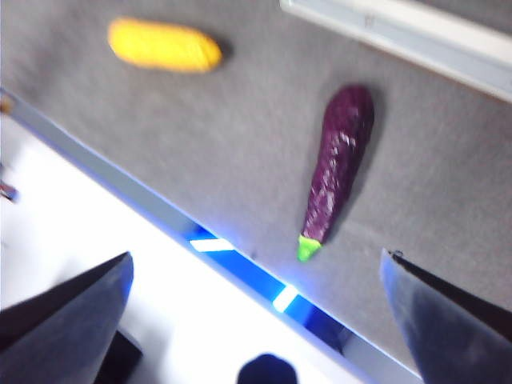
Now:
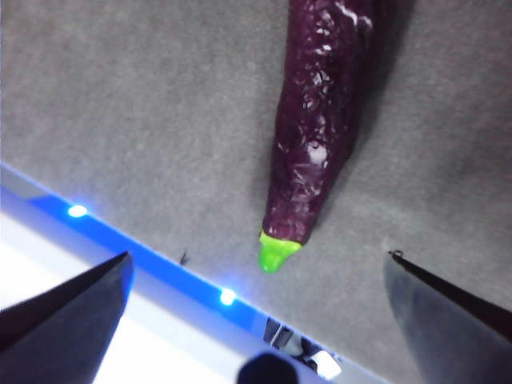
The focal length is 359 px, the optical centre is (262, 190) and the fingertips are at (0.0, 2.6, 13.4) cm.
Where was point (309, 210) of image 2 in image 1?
[325, 224]
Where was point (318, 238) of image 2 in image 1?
[330, 247]
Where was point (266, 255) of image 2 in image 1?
[301, 249]
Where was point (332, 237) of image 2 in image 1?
[338, 246]
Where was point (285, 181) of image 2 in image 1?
[314, 207]
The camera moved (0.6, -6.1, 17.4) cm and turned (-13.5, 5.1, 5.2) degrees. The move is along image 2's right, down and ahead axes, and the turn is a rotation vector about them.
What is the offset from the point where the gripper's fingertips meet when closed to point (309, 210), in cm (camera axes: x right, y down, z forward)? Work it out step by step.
Match in image 1: (325, 224)
Lens distortion: small
With the camera's turn undone = (325, 224) rotated by (13.5, -5.1, -5.2) degrees = (292, 135)
Parallax in y = 135 - 210 = -75 px
Pixels from centre = 135 - 190 = -55 px
Depth = (focal length * move down - pixels from centre * move ahead) / parallax = (359 * (-6.1) - (-55) * 17.4) / (-75) = (-2189.9 - (-957)) / (-75) = -1232.9 / (-75) = 16.4 cm
Right of the camera = (x - centre x) * depth / focal length = (309 - 262) * 16.4 / 359 = 2.1 cm
Down from the camera = (y - centre y) * depth / focal length = (210 - 190) * 16.4 / 359 = 0.9 cm
Offset = (right, down, depth) - fingertips = (2.1, 0.9, 16.4) - (0.0, 2.6, 13.4) = (2.1, -1.7, 3.0) cm
Between the fingers? no
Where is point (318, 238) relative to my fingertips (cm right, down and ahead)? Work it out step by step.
Match in image 1: (330, 247)
Lens distortion: small
With the camera's turn undone = (330, 247) rotated by (13.5, -5.1, -5.2) degrees = (298, 157)
Parallax in y = 157 - 238 = -81 px
Pixels from centre = 157 - 190 = -33 px
Depth = (focal length * move down - pixels from centre * move ahead) / parallax = (359 * (-6.1) - (-33) * 17.4) / (-81) = (-2189.9 - (-574.2)) / (-81) = -1615.7 / (-81) = 19.9 cm
Right of the camera = (x - centre x) * depth / focal length = (318 - 262) * 19.9 / 359 = 3.1 cm
Down from the camera = (y - centre y) * depth / focal length = (238 - 190) * 19.9 / 359 = 2.7 cm
Offset = (right, down, depth) - fingertips = (3.1, 2.7, 19.9) - (0.0, 2.6, 13.4) = (3.1, 0.1, 6.5) cm
Between the fingers? no
